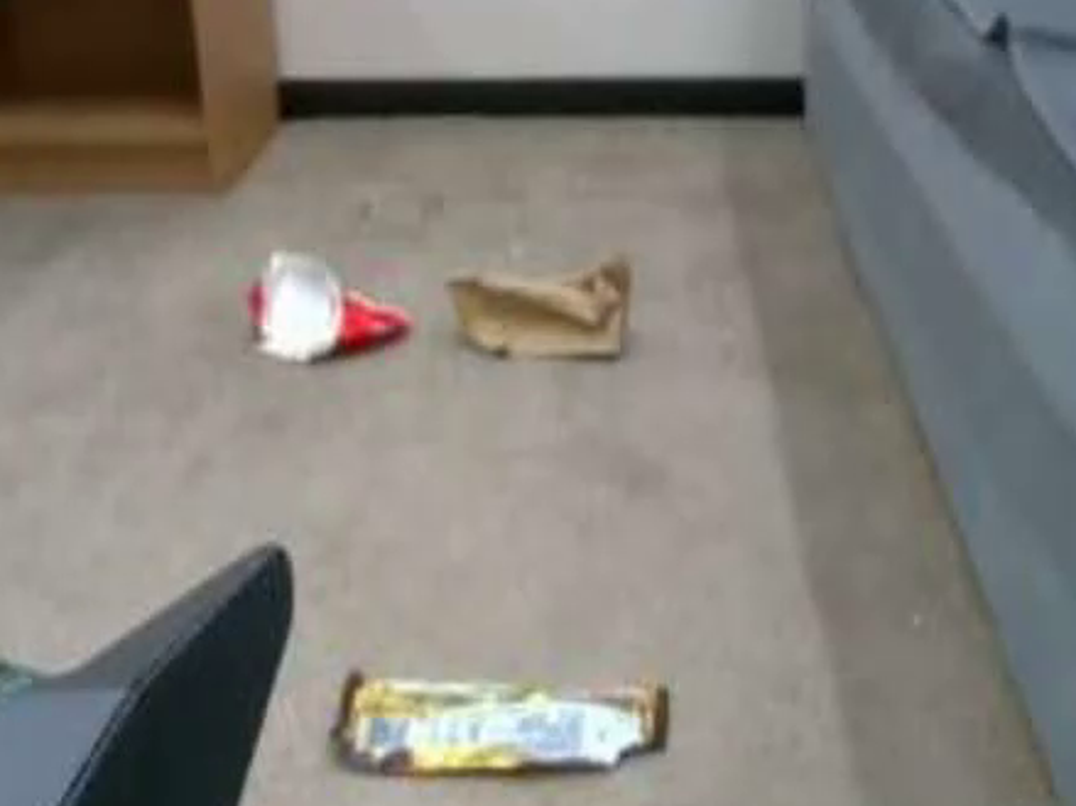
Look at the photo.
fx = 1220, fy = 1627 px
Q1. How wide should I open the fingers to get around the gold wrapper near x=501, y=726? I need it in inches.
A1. Close to 2.2 in.

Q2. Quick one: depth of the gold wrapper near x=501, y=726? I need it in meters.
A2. Maybe 0.757 m.

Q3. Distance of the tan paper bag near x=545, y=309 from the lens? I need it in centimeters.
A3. The depth is 119.8 cm.

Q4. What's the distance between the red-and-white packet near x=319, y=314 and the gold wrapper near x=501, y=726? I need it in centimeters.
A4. Approximately 54.5 cm.

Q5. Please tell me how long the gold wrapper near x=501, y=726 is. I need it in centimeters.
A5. That's around 20.6 cm.

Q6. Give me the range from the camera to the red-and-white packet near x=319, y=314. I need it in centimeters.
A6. About 119.4 cm from the camera.

